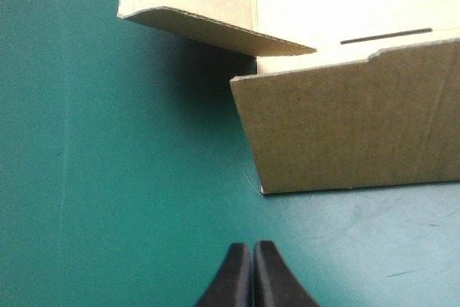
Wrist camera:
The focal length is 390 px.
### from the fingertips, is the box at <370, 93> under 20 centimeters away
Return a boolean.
True

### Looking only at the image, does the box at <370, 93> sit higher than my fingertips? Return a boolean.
True

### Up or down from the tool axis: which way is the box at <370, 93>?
Up

